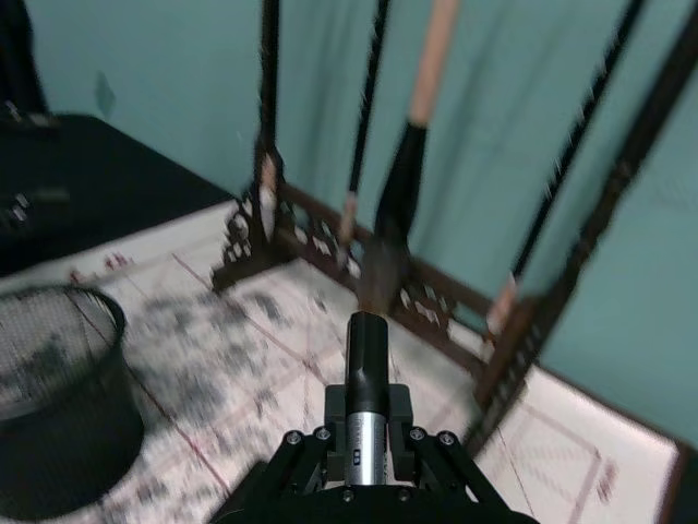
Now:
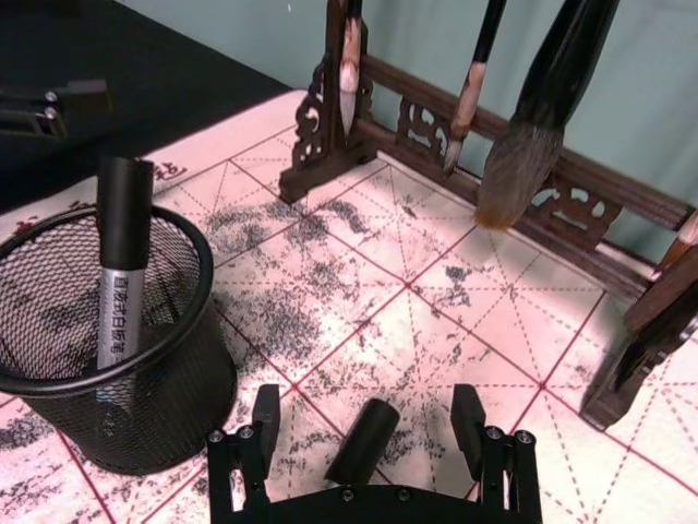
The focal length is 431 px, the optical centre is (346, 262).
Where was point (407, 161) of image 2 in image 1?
[316, 263]
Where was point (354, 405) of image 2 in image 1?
[244, 466]
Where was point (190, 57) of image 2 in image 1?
[154, 168]
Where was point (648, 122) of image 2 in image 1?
[499, 240]
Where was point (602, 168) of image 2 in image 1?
[440, 272]
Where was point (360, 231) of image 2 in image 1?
[275, 319]
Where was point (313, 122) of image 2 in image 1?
[243, 231]
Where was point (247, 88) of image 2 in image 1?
[195, 197]
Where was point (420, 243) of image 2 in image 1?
[324, 330]
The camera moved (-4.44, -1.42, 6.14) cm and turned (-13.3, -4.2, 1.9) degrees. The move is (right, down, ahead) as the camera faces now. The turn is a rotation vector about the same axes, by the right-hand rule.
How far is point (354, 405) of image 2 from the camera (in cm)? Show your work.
Match in image 1: (244, 466)
Lens distortion: small
Without the rotation = (244, 466) rotated by (13.3, 4.2, -1.9) degrees = (288, 354)
Shift in x = 288 − 354 = -66 px
Pixels from centre = 288 − 346 = -58 px
Depth = (focal length × move right − pixels from centre × move ahead) ÷ shift = (431 × (-4.44) − (-58) × 6.14) ÷ (-66) = (-1913.64 − (-356.12)) ÷ (-66) = -1557.52 ÷ (-66) = 23.6 cm
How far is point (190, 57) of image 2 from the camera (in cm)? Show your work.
Match in image 1: (154, 168)
Lens distortion: small
Without the rotation = (154, 168) rotated by (13.3, 4.2, -1.9) degrees = (173, 67)
Shift in x = 173 − 190 = -17 px
Pixels from centre = 173 − 346 = -173 px
Depth = (focal length × move right − pixels from centre × move ahead) ÷ shift = (431 × (-4.44) − (-173) × 6.14) ÷ (-17) = (-1913.64 − (-1062.22)) ÷ (-17) = -851.42 ÷ (-17) = 50.1 cm
